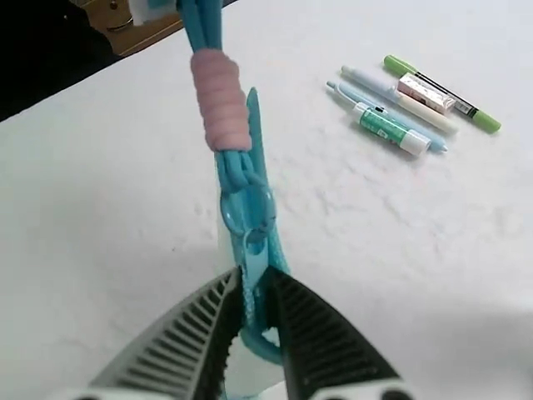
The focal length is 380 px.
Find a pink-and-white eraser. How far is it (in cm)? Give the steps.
Pixel: (425, 93)
Opposite edges: (400, 79), (450, 108)
Apparent size = √((450 - 400)² + (108 - 79)²) = 58 px
True size ≈ 4.8 cm
Depth = focal length × true size / apparent size = 380 × 4.8 / 58 = 31.4 cm
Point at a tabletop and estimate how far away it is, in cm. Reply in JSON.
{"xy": [400, 242], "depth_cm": 29.2}
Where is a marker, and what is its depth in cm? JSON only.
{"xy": [487, 121], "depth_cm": 31.3}
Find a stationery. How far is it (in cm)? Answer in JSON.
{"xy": [408, 104], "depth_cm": 32.4}
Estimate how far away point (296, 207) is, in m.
0.31
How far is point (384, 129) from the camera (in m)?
0.32
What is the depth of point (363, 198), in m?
0.31
